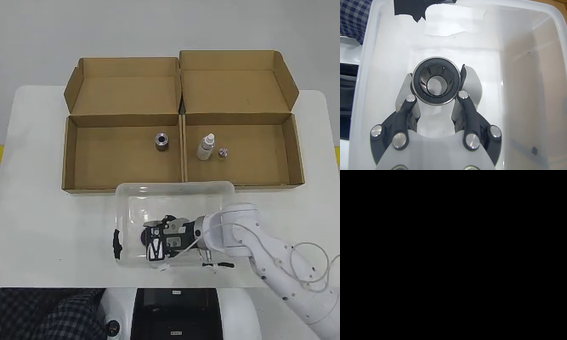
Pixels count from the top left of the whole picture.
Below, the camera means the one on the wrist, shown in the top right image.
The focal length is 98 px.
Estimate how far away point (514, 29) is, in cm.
12.3
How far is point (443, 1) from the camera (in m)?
0.09
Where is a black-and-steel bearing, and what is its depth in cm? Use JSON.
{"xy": [417, 81], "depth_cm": 10.7}
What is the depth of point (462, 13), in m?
0.10
